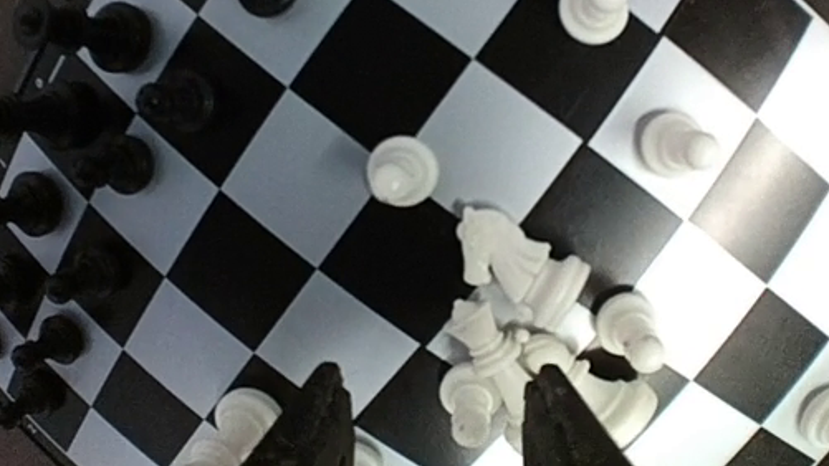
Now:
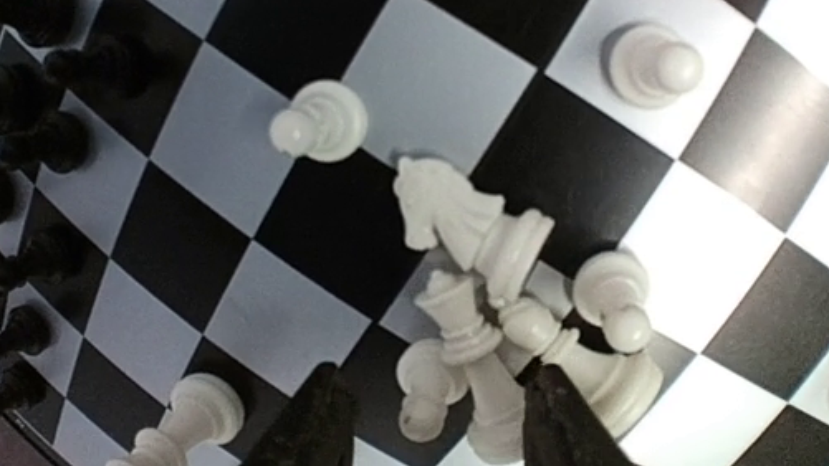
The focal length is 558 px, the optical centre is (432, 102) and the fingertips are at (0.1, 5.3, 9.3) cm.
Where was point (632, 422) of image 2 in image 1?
[632, 438]
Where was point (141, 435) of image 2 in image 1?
[201, 444]
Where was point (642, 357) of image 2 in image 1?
[641, 384]
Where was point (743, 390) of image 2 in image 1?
[725, 414]
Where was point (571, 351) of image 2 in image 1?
[584, 378]
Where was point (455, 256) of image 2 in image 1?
[508, 292]
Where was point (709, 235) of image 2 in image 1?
[706, 282]
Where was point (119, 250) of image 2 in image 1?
[177, 270]
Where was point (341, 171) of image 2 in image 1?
[407, 214]
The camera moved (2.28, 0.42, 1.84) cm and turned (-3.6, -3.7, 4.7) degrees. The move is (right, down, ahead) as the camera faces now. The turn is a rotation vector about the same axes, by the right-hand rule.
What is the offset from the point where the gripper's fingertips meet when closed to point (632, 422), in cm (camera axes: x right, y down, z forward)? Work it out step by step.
Match in image 1: (632, 438)
Lens distortion: too large to triangulate
Depth ≈ 9.7 cm
Right of the camera ≈ 4.1 cm
Down from the camera ≈ 6.5 cm
Offset = (right, down, depth) - fingertips = (4.1, 6.5, 9.7) - (0.1, 5.3, 9.3) = (4.0, 1.2, 0.4) cm
Would closing now pinch that exact spot? maybe
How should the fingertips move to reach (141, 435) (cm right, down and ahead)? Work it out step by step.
Match in image 1: (201, 444)
Lens distortion: too large to triangulate
Depth ≈ 9.6 cm
Right of the camera ≈ -6.4 cm
Down from the camera ≈ 7.3 cm
Offset = (right, down, depth) - fingertips = (-6.4, 7.3, 9.6) - (0.1, 5.3, 9.3) = (-6.5, 2.0, 0.3) cm
Would closing now pinch that exact spot? no
